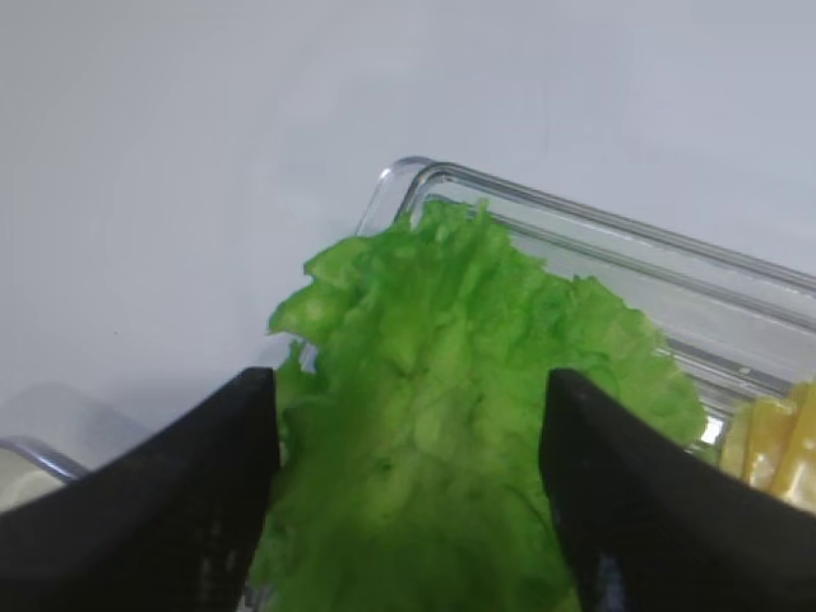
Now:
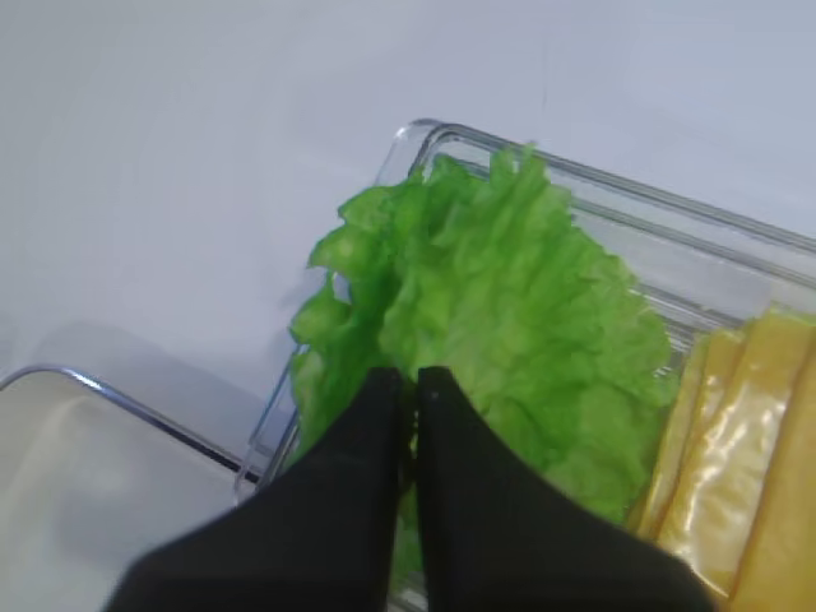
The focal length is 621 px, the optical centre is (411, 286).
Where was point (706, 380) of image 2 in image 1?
[753, 459]
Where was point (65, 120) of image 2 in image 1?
[34, 166]
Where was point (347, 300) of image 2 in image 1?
[315, 372]
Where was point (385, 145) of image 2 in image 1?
[375, 187]
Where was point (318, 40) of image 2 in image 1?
[302, 76]
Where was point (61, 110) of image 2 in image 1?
[31, 155]
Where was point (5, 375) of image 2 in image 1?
out of view
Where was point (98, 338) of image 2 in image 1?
[59, 404]
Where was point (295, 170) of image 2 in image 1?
[277, 215]
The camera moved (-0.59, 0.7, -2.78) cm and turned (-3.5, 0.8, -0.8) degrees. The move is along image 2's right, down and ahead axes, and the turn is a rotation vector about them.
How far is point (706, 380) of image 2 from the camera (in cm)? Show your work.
Match in image 1: (753, 459)
Lens distortion: small
With the camera's turn undone = (753, 459) rotated by (3.5, -0.8, 0.8) degrees = (735, 422)
Parallax in y = 422 - 380 = 42 px
Pixels from centre = 422 - 286 = 136 px
Depth = (focal length · move down - pixels from centre · move ahead) / parallax = (621 · 0.7 - 136 · (-2.78)) / 42 = (434.7 - (-378.08)) / 42 = 812.78 / 42 = 19.4 cm
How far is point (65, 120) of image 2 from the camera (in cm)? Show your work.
Match in image 1: (34, 166)
Lens distortion: small
With the camera's turn undone = (34, 166) rotated by (3.5, -0.8, 0.8) degrees = (19, 119)
Parallax in x = 19 - 65 = -46 px
Pixels from centre = 19 - 411 = -392 px
Depth = (focal length · move right - pixels from centre · move ahead) / parallax = (621 · (-0.59) - (-392) · (-2.78)) / (-46) = (-366.39 - 1089.76) / (-46) = -1456.15 / (-46) = 31.7 cm
